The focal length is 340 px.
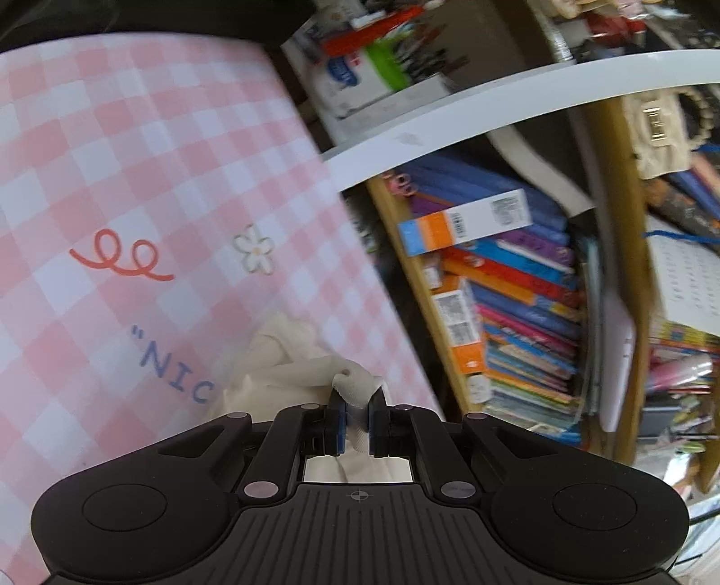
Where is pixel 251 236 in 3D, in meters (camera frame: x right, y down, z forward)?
(-0.080, -0.051, 0.228)

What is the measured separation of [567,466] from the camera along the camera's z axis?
0.191ft

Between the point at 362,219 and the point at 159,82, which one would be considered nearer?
the point at 159,82

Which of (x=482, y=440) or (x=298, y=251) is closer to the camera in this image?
(x=482, y=440)

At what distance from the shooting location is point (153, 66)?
15.7 cm

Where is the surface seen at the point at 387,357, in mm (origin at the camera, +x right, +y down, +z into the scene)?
(28, 58, 367)

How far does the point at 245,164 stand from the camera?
234 millimetres

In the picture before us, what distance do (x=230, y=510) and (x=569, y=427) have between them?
0.683m

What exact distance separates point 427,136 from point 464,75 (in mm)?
214

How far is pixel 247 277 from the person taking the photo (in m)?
0.218

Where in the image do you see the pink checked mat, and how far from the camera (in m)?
(149, 179), 0.158 m

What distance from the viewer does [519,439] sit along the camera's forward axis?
0.077 meters

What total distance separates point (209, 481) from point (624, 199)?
0.430 meters

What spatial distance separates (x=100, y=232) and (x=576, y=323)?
557 mm

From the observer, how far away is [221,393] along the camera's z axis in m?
0.178

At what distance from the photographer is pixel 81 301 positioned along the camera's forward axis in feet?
0.379

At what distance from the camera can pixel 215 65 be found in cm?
21.4

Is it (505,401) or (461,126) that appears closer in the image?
(461,126)
